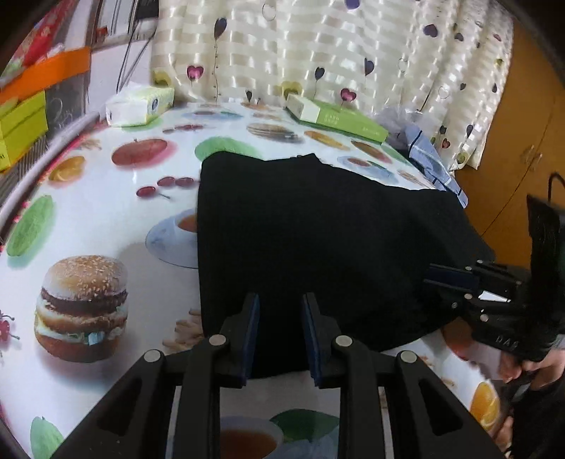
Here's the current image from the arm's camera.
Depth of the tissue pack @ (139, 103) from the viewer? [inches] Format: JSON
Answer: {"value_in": 10.1}
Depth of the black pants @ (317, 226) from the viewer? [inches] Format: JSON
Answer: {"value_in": 7.0}
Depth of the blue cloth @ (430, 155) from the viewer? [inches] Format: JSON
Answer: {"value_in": 19.5}
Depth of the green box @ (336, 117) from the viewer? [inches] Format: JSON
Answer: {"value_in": 16.2}
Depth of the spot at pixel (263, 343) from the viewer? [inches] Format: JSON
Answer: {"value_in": 4.4}
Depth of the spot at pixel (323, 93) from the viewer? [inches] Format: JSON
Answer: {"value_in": 20.4}
